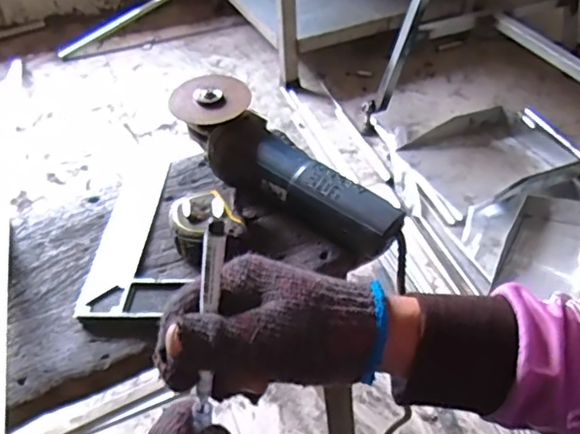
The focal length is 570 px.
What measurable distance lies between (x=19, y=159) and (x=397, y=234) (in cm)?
110.9

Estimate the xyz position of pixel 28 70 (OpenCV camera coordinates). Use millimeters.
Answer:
(-758, -423, 1641)

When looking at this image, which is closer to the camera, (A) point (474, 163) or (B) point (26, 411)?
(B) point (26, 411)

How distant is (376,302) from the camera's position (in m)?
0.323

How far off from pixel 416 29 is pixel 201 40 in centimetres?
78.6

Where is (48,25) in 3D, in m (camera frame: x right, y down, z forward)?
(-0.793, -0.629, 1.865)

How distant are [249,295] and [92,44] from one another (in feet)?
5.573

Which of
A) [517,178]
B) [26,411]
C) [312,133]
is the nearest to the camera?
[26,411]

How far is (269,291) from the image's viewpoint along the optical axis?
31.8cm

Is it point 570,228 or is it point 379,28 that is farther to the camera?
point 379,28

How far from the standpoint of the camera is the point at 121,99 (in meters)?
1.532

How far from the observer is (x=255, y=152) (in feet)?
2.007

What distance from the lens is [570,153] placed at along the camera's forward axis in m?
1.260

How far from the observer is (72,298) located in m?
0.545

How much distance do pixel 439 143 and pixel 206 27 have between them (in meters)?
0.948

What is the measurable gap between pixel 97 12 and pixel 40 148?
76.4cm

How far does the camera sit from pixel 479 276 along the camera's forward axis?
103.0cm

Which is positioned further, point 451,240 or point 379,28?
point 379,28

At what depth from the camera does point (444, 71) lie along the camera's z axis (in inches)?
62.01

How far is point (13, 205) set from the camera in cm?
123.7

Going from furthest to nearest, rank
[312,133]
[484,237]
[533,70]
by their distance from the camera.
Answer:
[533,70], [312,133], [484,237]

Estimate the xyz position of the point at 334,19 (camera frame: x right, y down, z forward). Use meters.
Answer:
(0.126, -0.557, 1.599)

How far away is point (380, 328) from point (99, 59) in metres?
1.619
